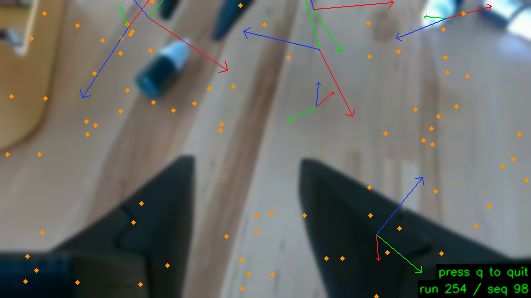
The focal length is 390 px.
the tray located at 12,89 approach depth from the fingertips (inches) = 4
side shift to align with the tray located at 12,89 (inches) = 5 to the left
